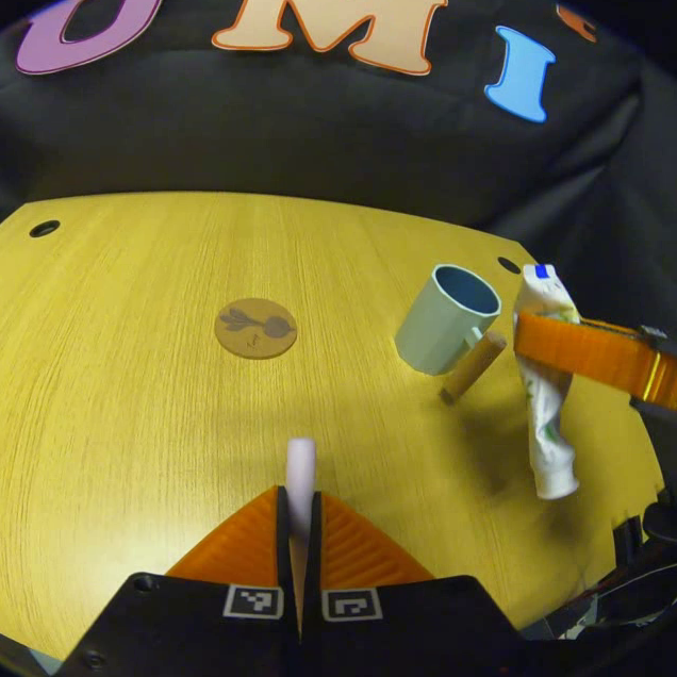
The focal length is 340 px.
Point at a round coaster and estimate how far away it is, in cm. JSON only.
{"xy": [256, 328], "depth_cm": 33.8}
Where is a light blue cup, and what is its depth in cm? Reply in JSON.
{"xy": [445, 317], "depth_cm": 28.6}
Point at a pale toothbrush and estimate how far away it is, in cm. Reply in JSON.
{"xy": [300, 466], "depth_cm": 14.2}
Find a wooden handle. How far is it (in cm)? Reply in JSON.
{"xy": [472, 366], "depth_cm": 27.2}
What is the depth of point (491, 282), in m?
0.509
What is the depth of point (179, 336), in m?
0.314
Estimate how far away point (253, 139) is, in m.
0.443
